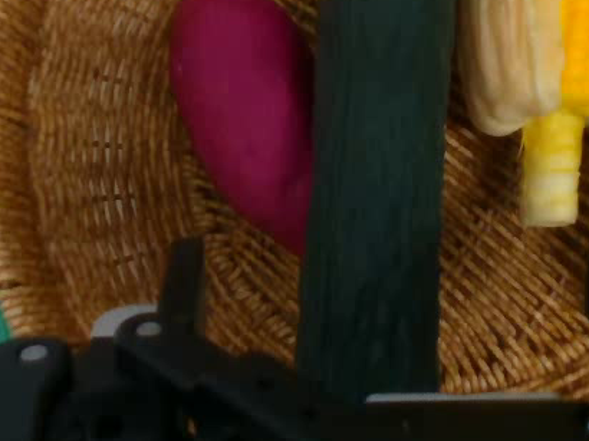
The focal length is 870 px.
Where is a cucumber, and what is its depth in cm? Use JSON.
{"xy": [381, 150], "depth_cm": 22.4}
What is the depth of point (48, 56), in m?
0.272
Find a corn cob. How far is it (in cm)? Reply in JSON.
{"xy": [562, 5], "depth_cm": 23.7}
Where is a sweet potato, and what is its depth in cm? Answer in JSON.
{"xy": [244, 127], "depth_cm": 25.4}
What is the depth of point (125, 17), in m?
0.297
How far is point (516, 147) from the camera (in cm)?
28.5
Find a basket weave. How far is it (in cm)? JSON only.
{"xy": [79, 132], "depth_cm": 29.0}
